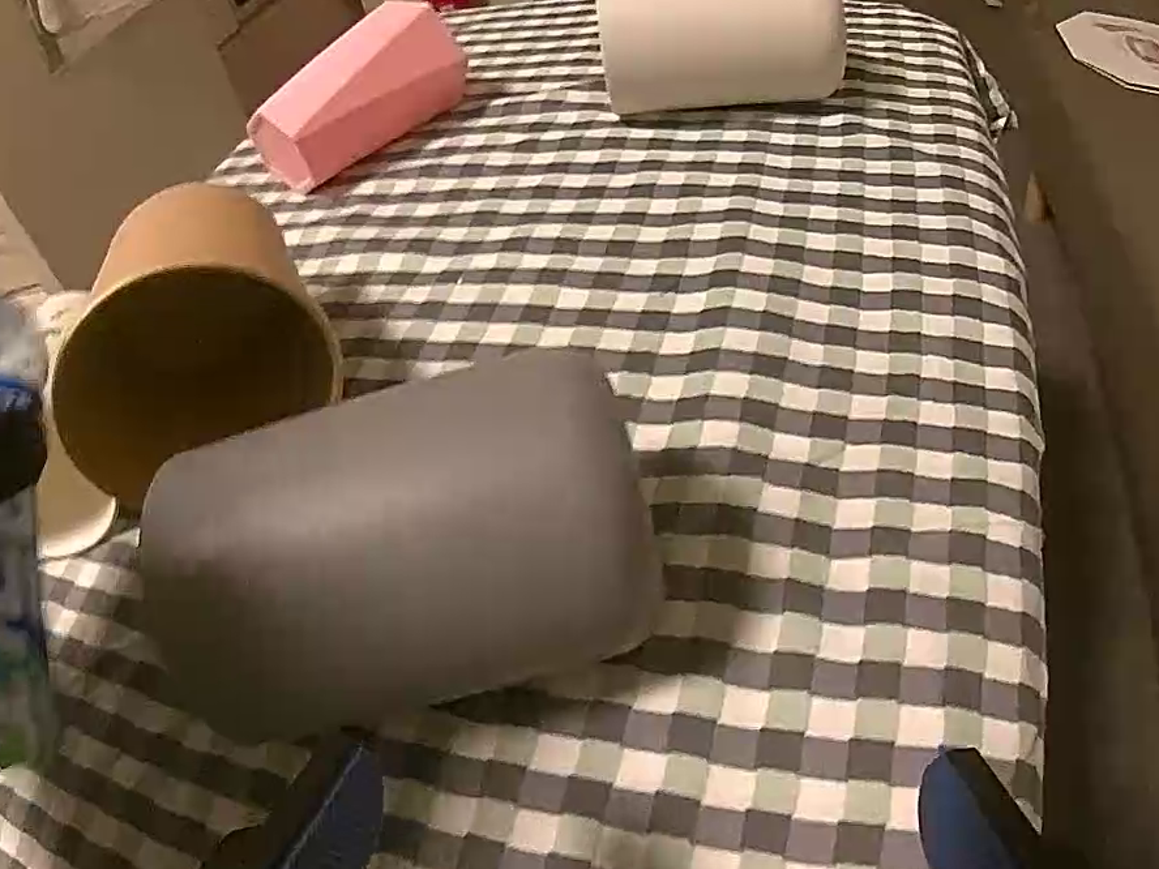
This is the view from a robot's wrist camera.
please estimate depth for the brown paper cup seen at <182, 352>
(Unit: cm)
23.9cm

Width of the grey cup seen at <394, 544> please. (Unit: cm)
6.5cm

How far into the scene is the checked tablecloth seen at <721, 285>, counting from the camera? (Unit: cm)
25.4cm

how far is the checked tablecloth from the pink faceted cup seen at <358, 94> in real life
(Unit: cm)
19.8cm

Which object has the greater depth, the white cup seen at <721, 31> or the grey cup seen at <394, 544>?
the white cup

